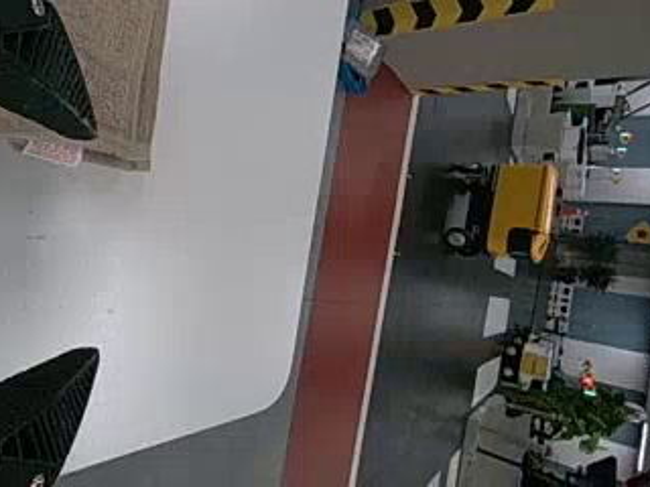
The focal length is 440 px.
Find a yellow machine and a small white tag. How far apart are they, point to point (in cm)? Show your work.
Yellow machine: at (502, 210), depth: about 346.6 cm
Small white tag: at (63, 155), depth: about 22.6 cm
Gap across the image: about 196.4 cm
Depth gap = 346.6 - 22.6 = 324.0 cm
Straight-line distance = sqrt(gap across the image^2 + depth gap^2) = sqrt(196.4^2 + 324.0^2) = 378.9 cm
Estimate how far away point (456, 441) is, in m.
5.258
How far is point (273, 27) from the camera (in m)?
0.373
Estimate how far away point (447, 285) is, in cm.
411.7
